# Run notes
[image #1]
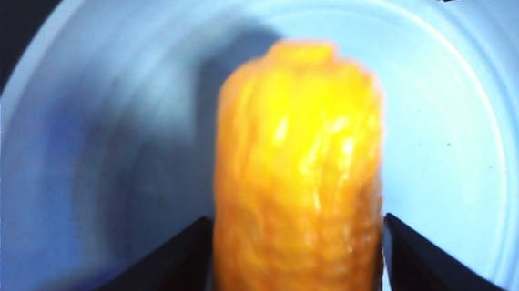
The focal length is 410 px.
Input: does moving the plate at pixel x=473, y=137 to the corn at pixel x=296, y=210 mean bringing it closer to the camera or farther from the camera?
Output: closer
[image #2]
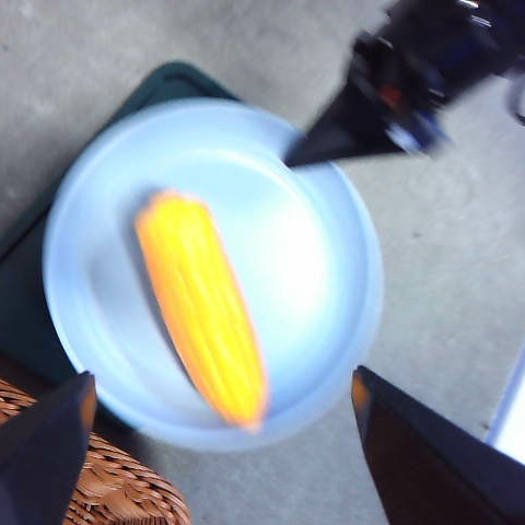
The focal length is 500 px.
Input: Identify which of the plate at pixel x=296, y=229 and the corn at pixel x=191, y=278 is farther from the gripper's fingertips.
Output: the plate
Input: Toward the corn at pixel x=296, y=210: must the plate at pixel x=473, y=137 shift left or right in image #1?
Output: left
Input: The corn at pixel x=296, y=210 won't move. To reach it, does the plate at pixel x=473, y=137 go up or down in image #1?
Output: down
